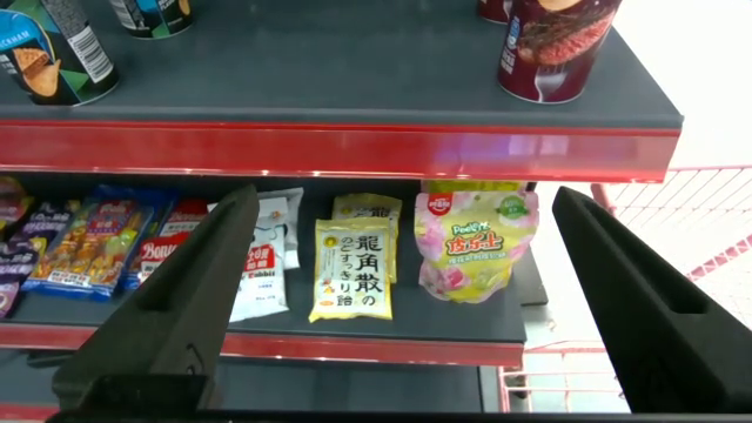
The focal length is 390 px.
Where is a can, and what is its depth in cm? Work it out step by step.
Location: (557, 31)
Edges: (507, 34), (596, 55)
Apparent size = √((596 - 507)² + (55 - 34)²) = 91 px
Physical size ≈ 6.0 cm
Depth = focal length · physical size / apparent size = 390 · 6.0 / 91 = 25.7 cm
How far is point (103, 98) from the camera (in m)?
0.304
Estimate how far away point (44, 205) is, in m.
0.791
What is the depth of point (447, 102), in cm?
28.4
